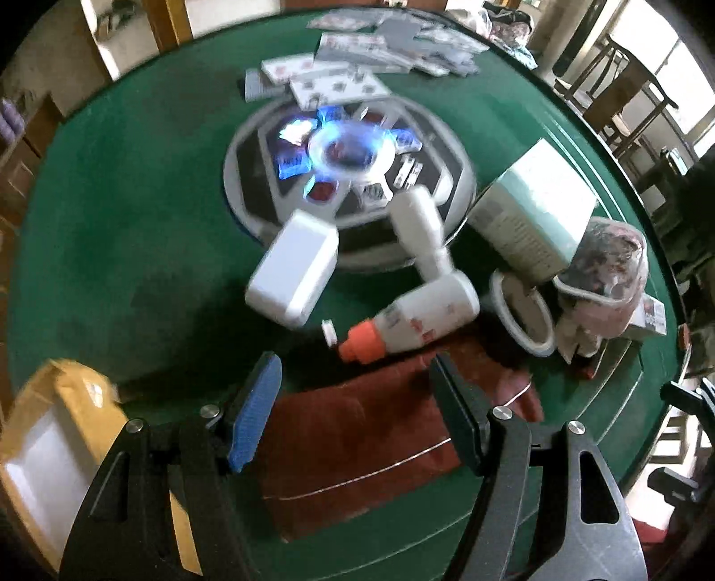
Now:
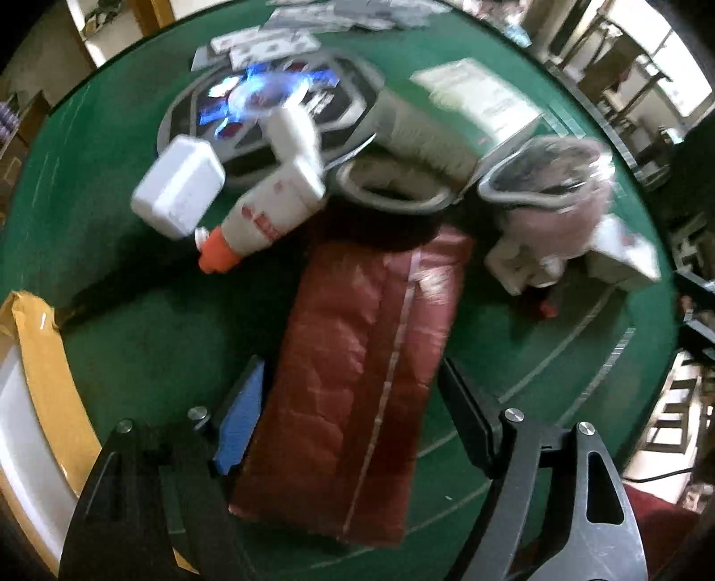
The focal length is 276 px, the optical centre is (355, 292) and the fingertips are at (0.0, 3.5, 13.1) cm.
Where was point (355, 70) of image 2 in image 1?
[434, 133]
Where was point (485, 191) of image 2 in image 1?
[559, 282]
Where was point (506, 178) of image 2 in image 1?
[573, 269]
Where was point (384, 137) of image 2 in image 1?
[480, 224]
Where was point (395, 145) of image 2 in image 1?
[490, 234]
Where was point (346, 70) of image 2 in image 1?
[425, 130]
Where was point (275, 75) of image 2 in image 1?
[353, 126]
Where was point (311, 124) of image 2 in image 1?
[435, 214]
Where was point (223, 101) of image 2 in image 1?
[302, 151]
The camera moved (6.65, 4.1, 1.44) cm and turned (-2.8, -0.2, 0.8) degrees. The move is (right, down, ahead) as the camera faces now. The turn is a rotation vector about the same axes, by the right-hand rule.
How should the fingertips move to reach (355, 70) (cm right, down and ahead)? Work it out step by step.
Same point in image 1: (434, 133)
Lens distortion: too large to triangulate
Depth: about 18.3 cm
Right of the camera: about 0.1 cm
Down from the camera: about -19.3 cm
From the fingertips = (right, down, depth) - fingertips = (0.1, -19.3, 18.3) - (0.0, 3.5, 13.1) = (0.1, -22.8, 5.2) cm
Is that point where the fingertips would close? no
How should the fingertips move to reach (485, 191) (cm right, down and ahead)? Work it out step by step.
Same point in image 1: (559, 282)
Lens distortion: too large to triangulate
Depth: about 13.9 cm
Right of the camera: about 7.5 cm
Down from the camera: about -5.8 cm
From the fingertips = (right, down, depth) - fingertips = (7.5, -5.8, 13.9) - (0.0, 3.5, 13.1) = (7.5, -9.3, 0.8) cm
Is that point where the fingertips would close? no
